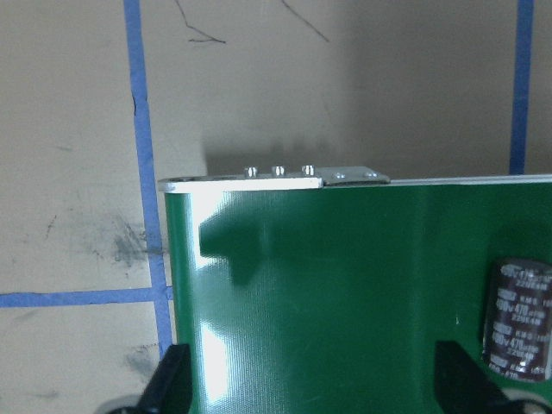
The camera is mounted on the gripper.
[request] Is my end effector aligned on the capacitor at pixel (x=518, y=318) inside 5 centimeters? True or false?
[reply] False.
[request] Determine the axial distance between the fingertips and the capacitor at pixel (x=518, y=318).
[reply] 3.8 centimeters.
